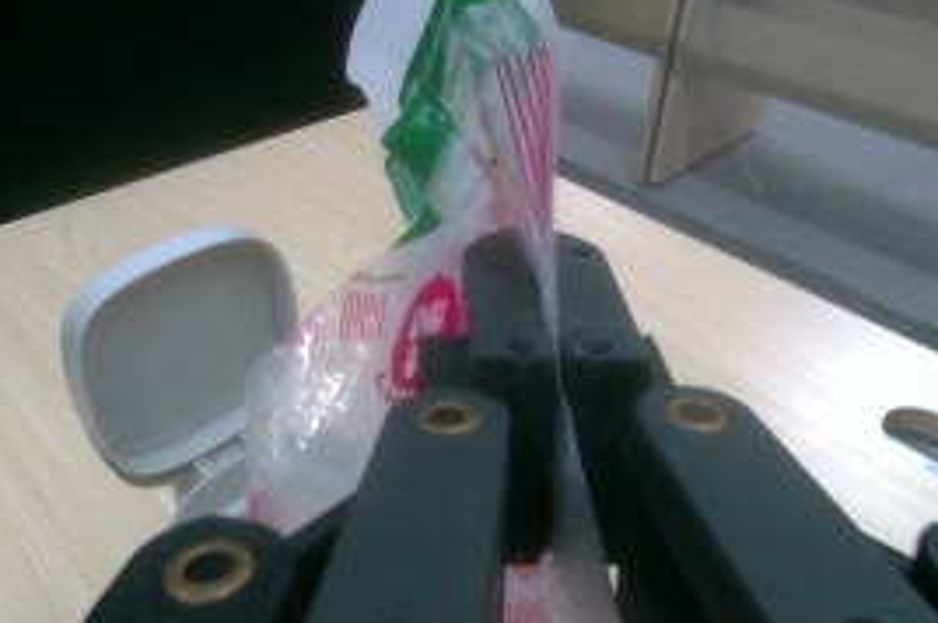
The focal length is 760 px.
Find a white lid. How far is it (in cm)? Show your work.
Position in the image: (180, 316)
Edges: (75, 396), (291, 304)
Size in the image = √((291 − 75)² + (396 − 304)²) = 235 px
Real size ≈ 7.4 cm
Distance = focal length × real size ÷ size in the image = 760 × 7.4 ÷ 235 = 23.9 cm
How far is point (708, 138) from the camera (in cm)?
205.6
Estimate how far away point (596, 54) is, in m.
2.664
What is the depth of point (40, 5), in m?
0.841
